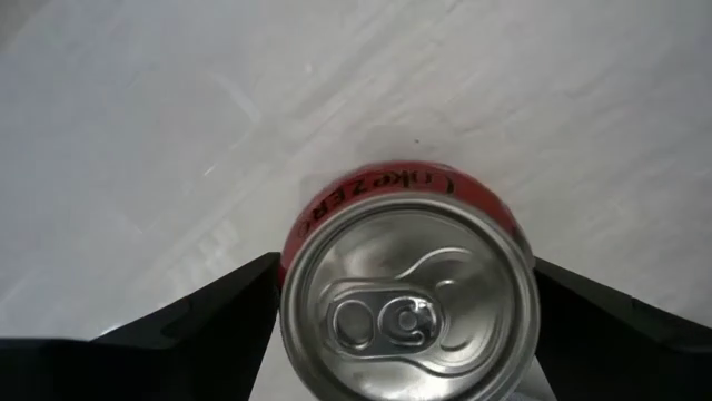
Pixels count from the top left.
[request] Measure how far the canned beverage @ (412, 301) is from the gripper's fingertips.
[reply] 3.2 centimetres
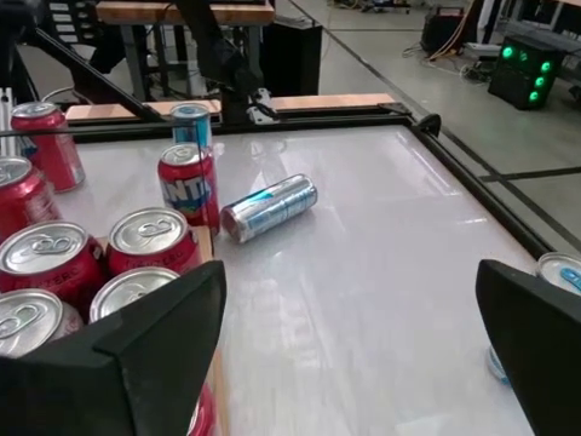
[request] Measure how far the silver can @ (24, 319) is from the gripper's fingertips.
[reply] 20.4 centimetres
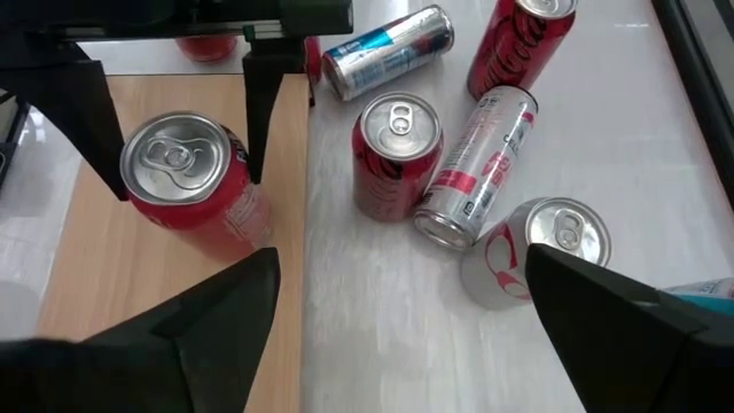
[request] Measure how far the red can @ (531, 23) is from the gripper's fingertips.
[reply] 27.6 centimetres
